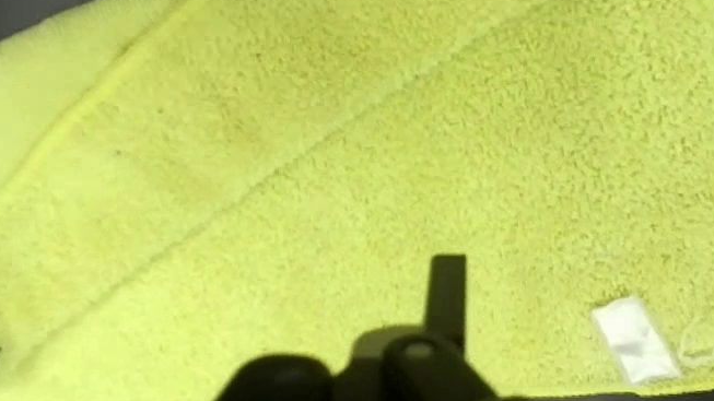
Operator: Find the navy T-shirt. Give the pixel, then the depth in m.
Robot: no navy T-shirt in this image
Operator: Is the spot at pixel (687, 164) more in the foreground than the spot at pixel (12, 192)?
Robot: yes
Operator: Find the towel and give the pixel.
Robot: (423, 152)
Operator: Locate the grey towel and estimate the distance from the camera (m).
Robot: can't see any grey towel
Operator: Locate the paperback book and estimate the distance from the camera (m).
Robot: not in the image
